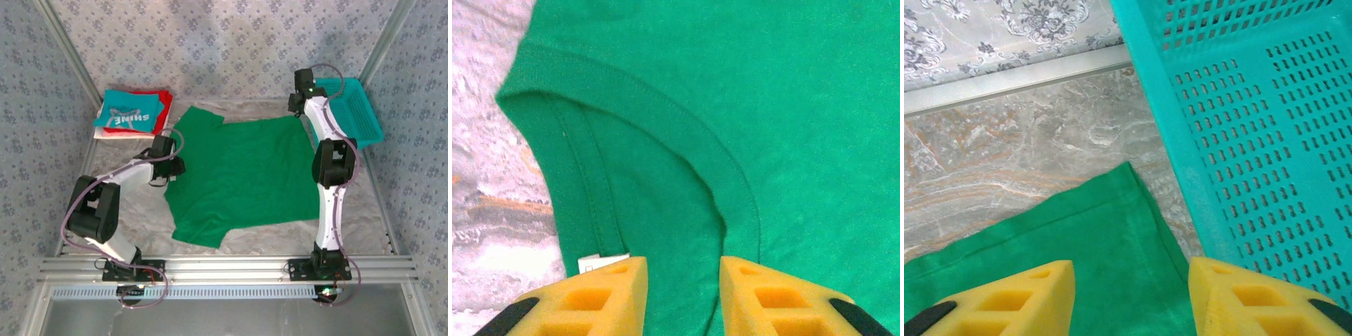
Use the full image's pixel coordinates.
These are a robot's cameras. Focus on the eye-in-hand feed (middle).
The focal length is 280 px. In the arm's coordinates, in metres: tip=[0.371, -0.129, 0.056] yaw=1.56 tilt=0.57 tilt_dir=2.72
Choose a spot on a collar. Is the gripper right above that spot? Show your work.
Collar: pixel (683, 154)
Where the gripper would land: (663, 247)
Offset right in the picture ~ 0.010 m
Offset up in the picture ~ 0.044 m
Picture right, in the arm's axes = (cos(yaw), sin(yaw)) = (cos(1.56), sin(1.56)) = (0.011, 1.000)
Picture up, in the arm's axes = (-sin(yaw), cos(yaw)) = (-1.000, 0.011)
Move = offset right * picture right + offset up * picture up = 0.010 * (0.011, 1.000) + 0.044 * (-1.000, 0.011) = (-0.044, 0.010) m
Target = tip + move = (0.371, -0.129) + (-0.044, 0.010) = (0.327, -0.119) m
Distance to move = sqrt((-0.044)**2 + 0.010**2) = 0.045 m
Lined up (within 0.02 m)? 0.045 >= 0.02, so no
